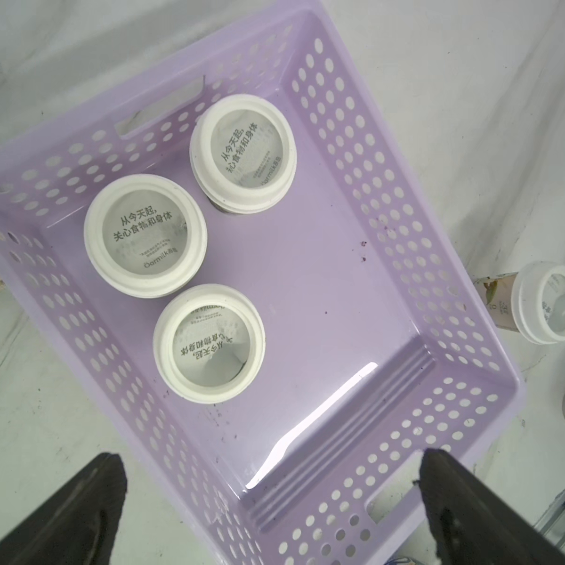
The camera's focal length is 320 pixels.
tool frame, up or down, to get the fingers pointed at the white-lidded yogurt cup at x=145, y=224 You'd move up.
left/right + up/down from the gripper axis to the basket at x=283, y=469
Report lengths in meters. Move the gripper 0.020 m to the right and 0.182 m down.
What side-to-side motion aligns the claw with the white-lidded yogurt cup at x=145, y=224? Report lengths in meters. Looks like 0.069 m to the left.
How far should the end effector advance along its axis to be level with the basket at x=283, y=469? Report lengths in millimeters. Something like 122 mm.
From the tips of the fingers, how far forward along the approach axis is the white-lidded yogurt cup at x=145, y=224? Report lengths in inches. About 4.8 in along the axis.
